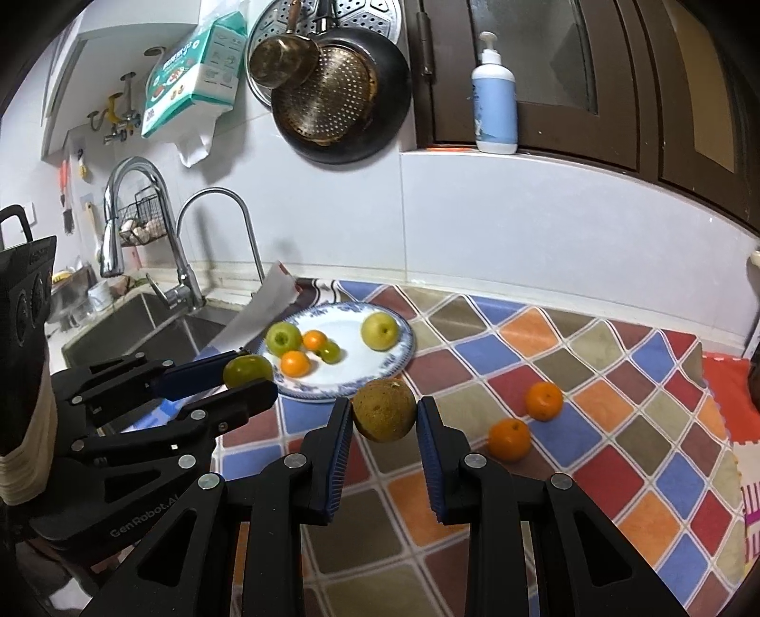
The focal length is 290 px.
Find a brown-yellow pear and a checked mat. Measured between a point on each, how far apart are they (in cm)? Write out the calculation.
Brown-yellow pear: at (385, 411), depth ≈ 10.9 cm
Checked mat: at (594, 380), depth ≈ 30.4 cm
Offset in the image plane ≈ 27.4 cm
Depth offset = 30.4 − 10.9 = 19.5 cm
Distance = √(offset in the image plane² + depth offset²) = √(27.4² + 19.5²) = 33.6 cm
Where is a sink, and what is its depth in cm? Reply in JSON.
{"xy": [138, 323], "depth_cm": 58.3}
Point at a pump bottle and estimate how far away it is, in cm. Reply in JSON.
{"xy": [495, 95], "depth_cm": 27.1}
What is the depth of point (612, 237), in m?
0.30
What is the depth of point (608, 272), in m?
0.33
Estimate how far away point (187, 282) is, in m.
0.56
